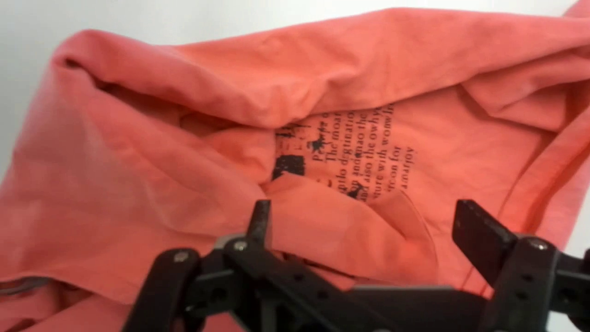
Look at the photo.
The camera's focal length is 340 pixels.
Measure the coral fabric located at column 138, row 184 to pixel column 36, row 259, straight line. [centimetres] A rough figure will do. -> About 9 centimetres, straight-line.
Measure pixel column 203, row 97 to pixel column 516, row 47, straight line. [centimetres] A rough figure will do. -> About 19 centimetres, straight-line.
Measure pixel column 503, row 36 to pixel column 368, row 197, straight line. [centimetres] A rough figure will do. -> About 13 centimetres, straight-line.
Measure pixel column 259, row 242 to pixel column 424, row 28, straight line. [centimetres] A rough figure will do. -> About 18 centimetres, straight-line.
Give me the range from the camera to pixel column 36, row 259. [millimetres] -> Somewhere near 217 millimetres.
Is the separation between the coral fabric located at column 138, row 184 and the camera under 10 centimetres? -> no
